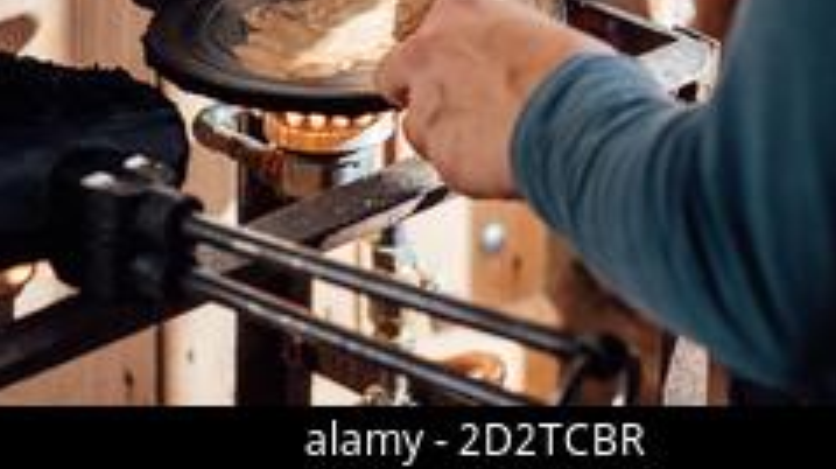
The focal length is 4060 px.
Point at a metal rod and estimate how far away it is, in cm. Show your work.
Location: (379, 288)
Endpoints: (187, 225), (589, 351)
Size in the image = sqrt((589 - 187)**2 + (351 - 225)**2) = 421 px
Actual size ~ 16.5 cm
Depth = focal length * actual size / size in the image = 4060 * 16.5 / 421 = 159.1 cm
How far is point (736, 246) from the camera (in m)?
1.396
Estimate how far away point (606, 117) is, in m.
1.467
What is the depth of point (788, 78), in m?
1.372
